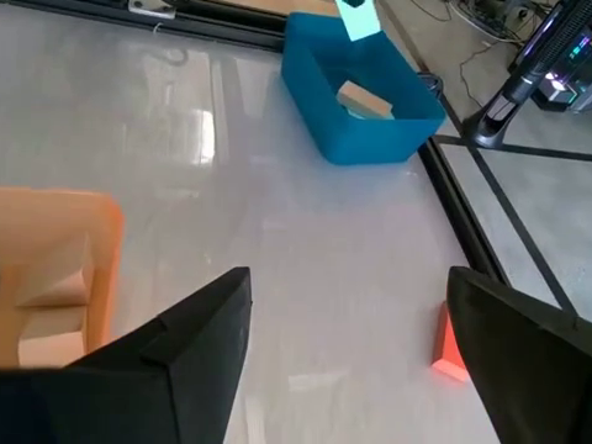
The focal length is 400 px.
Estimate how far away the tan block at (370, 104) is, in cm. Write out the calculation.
Actual size ≈ 6.4 cm
Opposite edges: (339, 89), (391, 115)
Size in pixels = √((391 − 339)² + (115 − 89)²) = 58 px
Depth = focal length × actual size ÷ size in pixels = 400 × 6.4 ÷ 58 = 44.1 cm
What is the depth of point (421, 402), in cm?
28.4
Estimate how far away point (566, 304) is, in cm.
157.5
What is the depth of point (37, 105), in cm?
34.8
